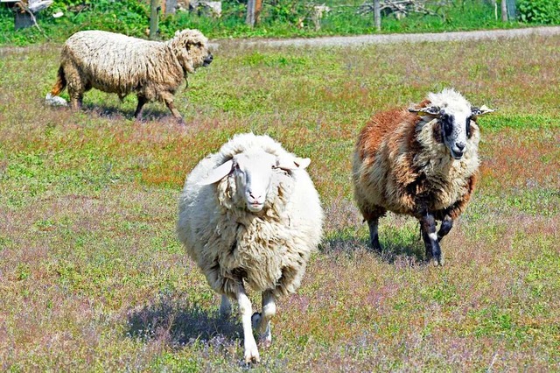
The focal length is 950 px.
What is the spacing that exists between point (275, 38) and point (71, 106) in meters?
10.2

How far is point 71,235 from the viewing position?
10.7m

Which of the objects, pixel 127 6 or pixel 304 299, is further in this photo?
pixel 127 6

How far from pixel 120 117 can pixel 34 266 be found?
801 cm

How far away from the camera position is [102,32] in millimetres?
17922

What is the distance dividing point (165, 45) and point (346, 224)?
6993mm

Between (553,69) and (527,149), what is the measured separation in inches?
275

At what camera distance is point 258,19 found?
28.6m

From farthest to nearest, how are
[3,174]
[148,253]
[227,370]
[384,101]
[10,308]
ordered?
[384,101]
[3,174]
[148,253]
[10,308]
[227,370]

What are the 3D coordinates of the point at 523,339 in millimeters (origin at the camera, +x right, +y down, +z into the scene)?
(1883, 1180, 7359)

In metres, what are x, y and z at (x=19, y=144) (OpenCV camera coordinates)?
(-4.03, -0.66, 14.75)

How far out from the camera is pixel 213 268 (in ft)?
23.3

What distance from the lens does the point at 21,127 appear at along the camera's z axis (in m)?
15.6

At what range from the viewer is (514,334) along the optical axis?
7465 mm

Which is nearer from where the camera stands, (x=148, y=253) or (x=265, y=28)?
(x=148, y=253)

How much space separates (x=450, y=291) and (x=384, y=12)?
2413cm

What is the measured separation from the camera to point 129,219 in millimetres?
11547

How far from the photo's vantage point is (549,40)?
2531 centimetres

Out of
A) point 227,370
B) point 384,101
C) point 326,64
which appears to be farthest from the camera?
point 326,64

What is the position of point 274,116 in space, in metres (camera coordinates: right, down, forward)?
(-0.10, -1.28, 17.56)

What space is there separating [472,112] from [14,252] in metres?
4.89

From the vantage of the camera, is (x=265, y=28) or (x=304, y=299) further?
(x=265, y=28)

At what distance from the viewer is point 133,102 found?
61.2ft
